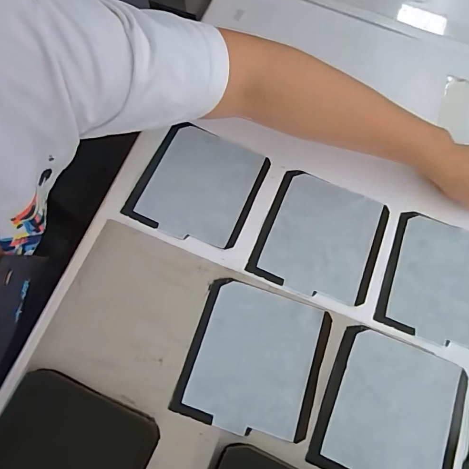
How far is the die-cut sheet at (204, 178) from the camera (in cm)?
42.8
